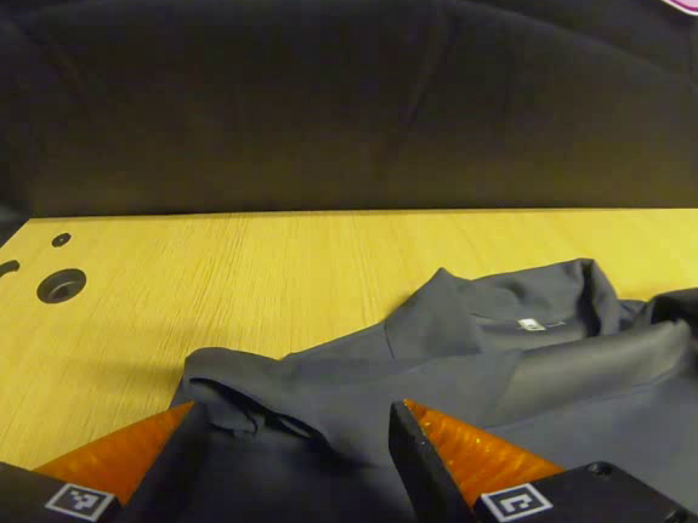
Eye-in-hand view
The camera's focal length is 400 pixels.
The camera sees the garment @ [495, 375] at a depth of 23 cm.
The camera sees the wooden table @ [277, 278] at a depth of 33 cm.
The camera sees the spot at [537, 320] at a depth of 30 cm.
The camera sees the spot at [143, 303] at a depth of 30 cm.
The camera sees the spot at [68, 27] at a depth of 19 cm.
